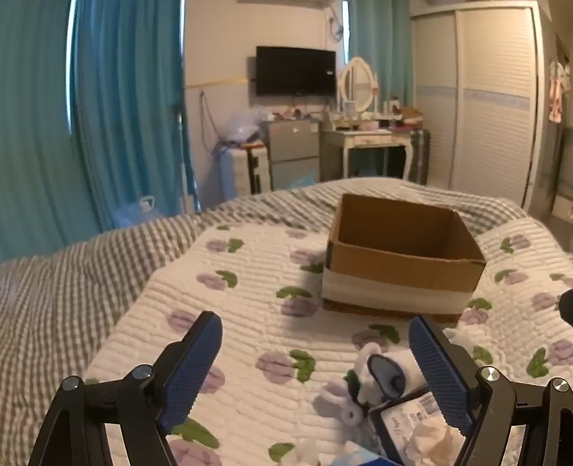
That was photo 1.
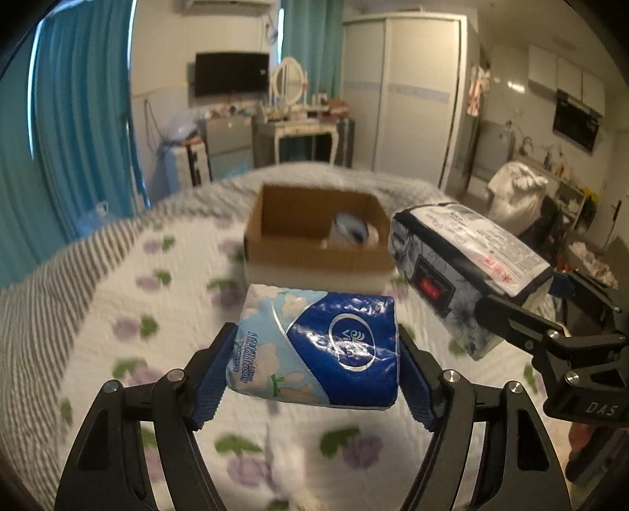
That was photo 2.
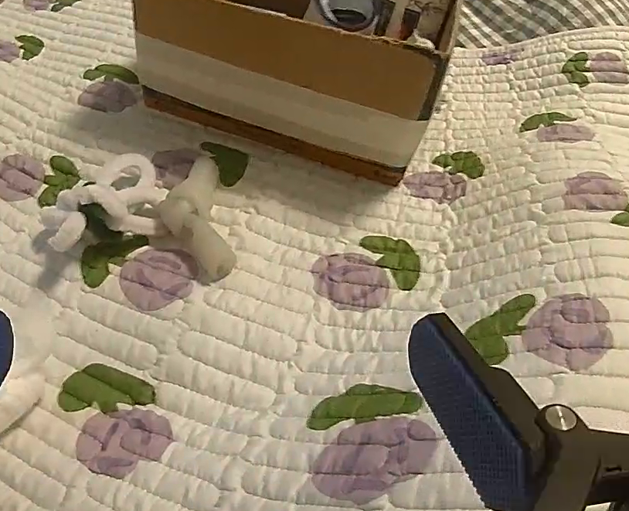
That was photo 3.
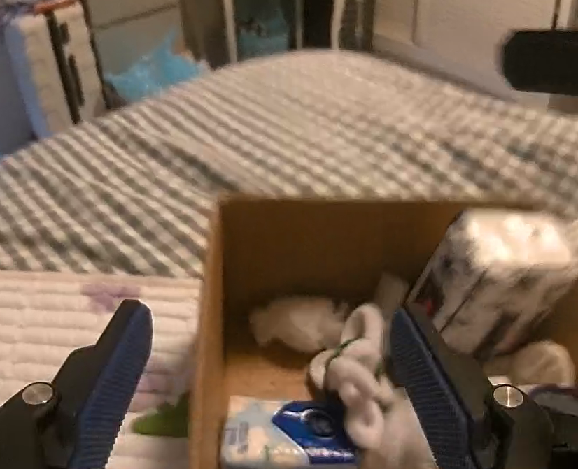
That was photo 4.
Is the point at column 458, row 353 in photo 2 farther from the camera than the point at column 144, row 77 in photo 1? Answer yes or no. no
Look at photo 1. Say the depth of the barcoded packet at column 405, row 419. 0.18 m
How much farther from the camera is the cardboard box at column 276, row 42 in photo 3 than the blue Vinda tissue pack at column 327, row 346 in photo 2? 0.17 m
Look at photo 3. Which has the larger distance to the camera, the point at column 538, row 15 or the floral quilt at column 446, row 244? the point at column 538, row 15
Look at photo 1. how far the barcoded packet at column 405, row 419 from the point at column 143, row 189 2.27 m
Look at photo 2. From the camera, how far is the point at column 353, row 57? 1.99 m
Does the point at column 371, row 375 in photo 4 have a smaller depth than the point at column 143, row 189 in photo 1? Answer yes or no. yes
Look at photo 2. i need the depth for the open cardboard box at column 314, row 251 0.30 m
